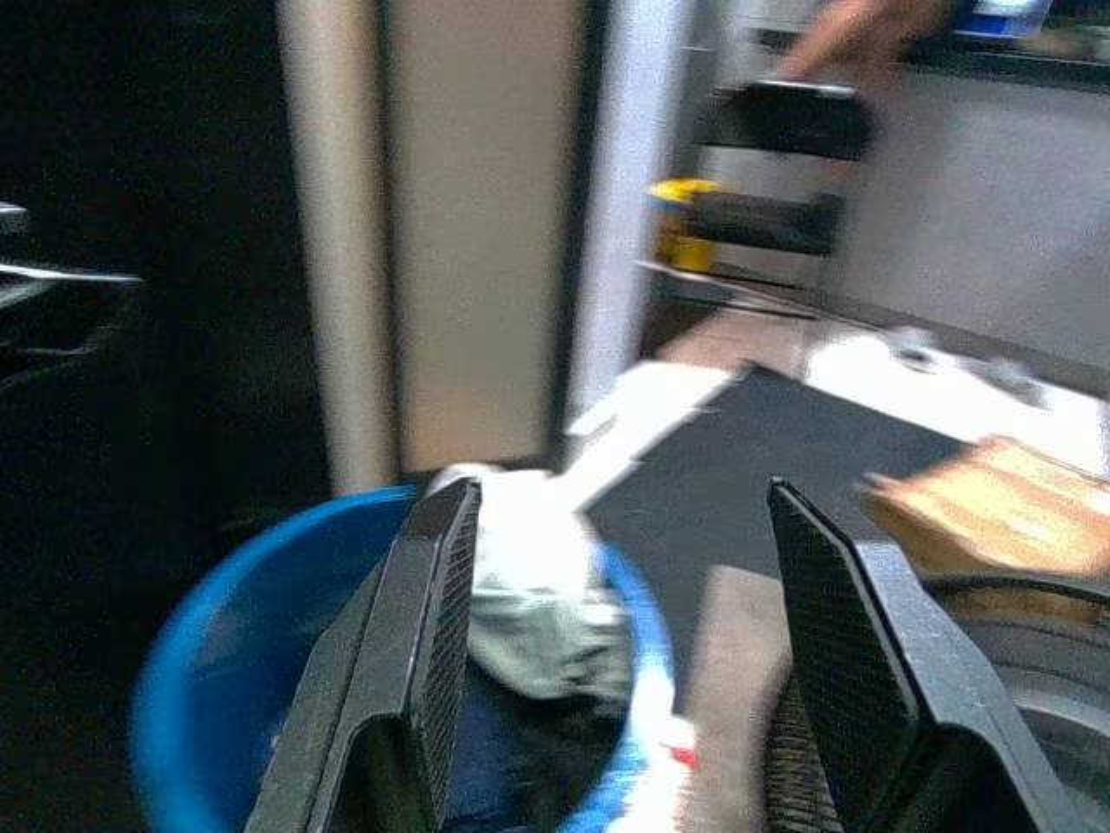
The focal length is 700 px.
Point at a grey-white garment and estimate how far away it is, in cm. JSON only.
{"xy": [548, 625], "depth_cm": 46.7}
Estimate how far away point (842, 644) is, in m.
0.081
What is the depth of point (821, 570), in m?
0.088
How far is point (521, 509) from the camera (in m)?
0.522
